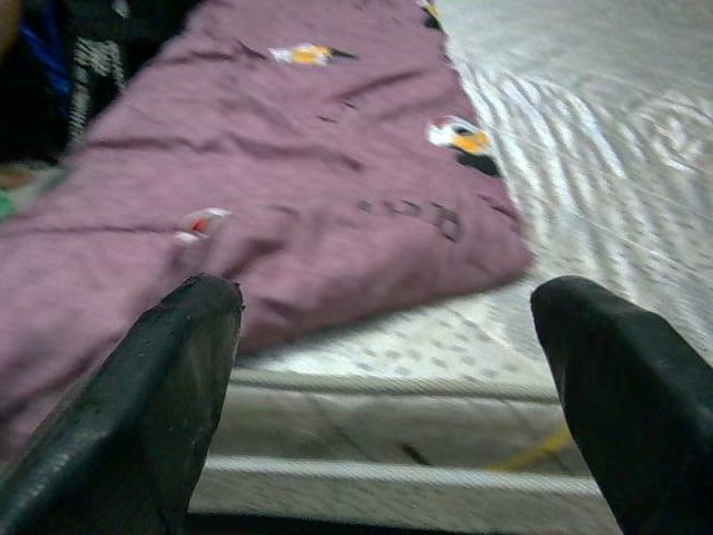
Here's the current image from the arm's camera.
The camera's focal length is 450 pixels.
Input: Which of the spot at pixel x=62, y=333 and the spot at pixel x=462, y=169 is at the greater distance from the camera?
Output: The spot at pixel x=462, y=169
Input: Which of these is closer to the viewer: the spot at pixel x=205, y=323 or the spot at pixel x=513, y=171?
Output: The spot at pixel x=205, y=323
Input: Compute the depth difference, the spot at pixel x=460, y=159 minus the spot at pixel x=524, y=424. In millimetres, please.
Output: Approx. 180 mm
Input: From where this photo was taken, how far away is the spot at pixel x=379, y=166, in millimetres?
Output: Approx. 494 mm
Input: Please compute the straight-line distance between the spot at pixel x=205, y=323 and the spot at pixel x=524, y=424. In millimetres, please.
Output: Approx. 310 mm
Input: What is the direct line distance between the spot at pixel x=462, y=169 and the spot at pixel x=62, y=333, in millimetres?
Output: Approx. 389 mm
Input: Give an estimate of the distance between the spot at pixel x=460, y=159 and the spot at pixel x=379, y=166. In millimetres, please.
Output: Approx. 94 mm
